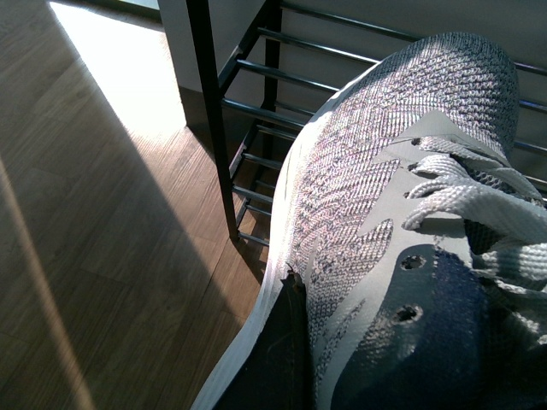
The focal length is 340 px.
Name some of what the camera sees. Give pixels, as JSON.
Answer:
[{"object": "rack", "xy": [257, 111]}]

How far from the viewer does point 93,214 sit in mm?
670

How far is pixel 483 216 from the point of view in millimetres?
78

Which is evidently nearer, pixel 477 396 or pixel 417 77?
pixel 477 396

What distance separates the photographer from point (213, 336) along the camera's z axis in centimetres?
58.2

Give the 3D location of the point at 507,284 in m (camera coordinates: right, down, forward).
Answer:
(0.051, 0.016, 0.073)

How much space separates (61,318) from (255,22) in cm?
56.1

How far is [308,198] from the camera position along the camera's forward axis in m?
0.116

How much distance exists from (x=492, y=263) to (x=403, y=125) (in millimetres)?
62

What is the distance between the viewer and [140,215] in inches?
26.61

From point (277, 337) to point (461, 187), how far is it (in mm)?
54

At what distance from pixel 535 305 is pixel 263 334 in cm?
5.6

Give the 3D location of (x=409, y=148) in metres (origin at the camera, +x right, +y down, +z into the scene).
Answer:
(0.044, -0.020, 0.109)

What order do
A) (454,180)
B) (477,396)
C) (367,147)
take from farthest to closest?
1. (367,147)
2. (454,180)
3. (477,396)

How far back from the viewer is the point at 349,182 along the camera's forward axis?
10.5cm

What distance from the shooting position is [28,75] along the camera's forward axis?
837 mm

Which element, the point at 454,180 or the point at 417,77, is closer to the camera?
the point at 454,180

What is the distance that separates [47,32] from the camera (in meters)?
0.926
